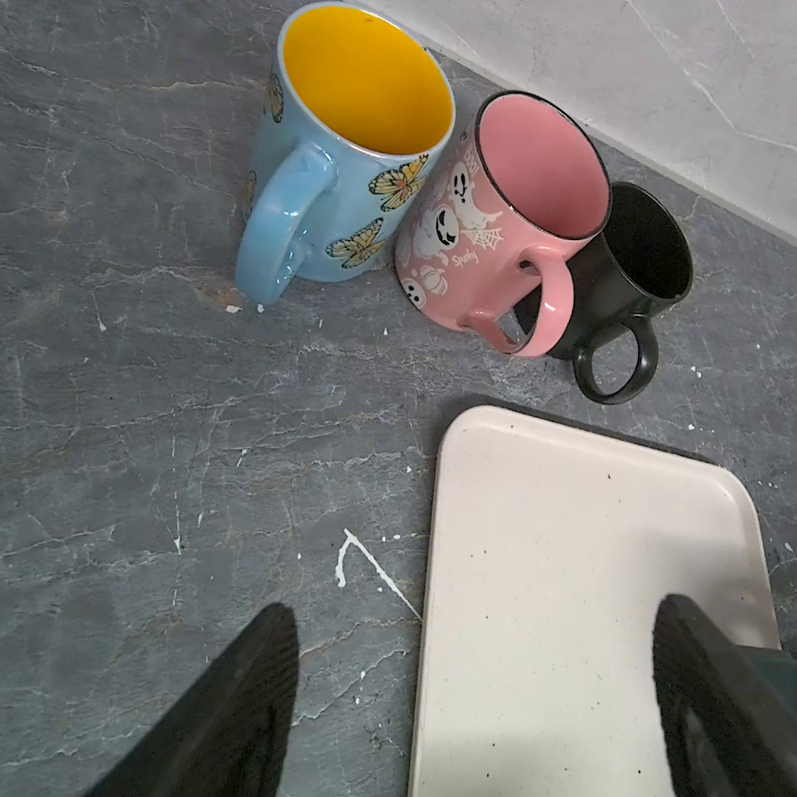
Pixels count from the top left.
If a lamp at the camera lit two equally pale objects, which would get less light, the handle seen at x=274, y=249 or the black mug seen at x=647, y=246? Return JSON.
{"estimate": "the black mug"}
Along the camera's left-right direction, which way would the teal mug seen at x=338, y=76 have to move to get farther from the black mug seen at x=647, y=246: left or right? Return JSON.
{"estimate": "left"}
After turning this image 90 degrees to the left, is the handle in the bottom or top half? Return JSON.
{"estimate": "bottom"}
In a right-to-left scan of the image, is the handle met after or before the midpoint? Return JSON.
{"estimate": "after"}
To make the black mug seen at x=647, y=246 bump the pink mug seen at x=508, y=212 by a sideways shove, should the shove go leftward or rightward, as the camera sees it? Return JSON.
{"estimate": "leftward"}
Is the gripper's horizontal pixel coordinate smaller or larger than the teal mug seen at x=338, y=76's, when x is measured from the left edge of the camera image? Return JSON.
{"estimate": "larger"}
